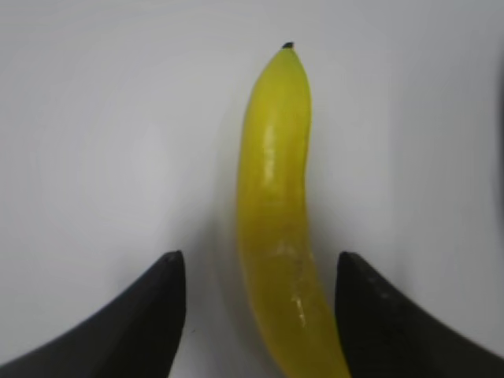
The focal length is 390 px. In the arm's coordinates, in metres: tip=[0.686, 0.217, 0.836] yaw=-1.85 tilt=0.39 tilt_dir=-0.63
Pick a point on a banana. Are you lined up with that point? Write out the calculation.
Banana: pixel (275, 196)
Where the gripper would land: (238, 249)
Error right in the picture ≈ 0.008 m
Error up in the picture ≈ 0.028 m
Picture right, in the arm's axes = (cos(yaw), sin(yaw)) = (cos(-1.85), sin(-1.85)) = (-0.276, -0.961)
Picture up, in the arm's axes = (-sin(yaw), cos(yaw)) = (0.961, -0.276)
Move = error right × picture right + error up × picture up = 0.008 × (-0.276, -0.961) + 0.028 × (0.961, -0.276) = (0.025, -0.015) m
New position = tip + move = (0.686, 0.217) + (0.025, -0.015) = (0.711, 0.202) m
Distance to move = √(0.025² + (-0.015)²) = 0.029 m
Lined up (within 0.02 m)? 0.029 ≥ 0.02, so no
